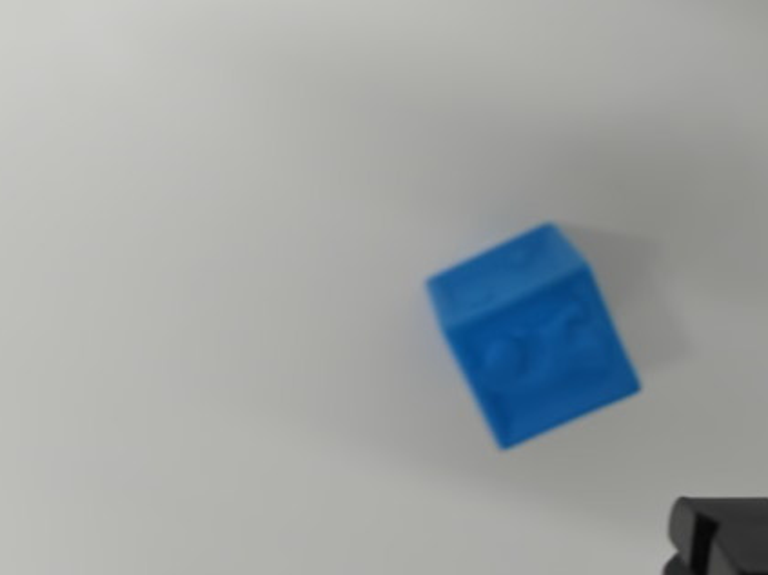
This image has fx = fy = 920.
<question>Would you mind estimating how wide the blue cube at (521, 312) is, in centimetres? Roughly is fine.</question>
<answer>Probably around 5 centimetres.</answer>
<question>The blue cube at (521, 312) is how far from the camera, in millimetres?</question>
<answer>The camera is 315 millimetres from the blue cube at (521, 312).</answer>
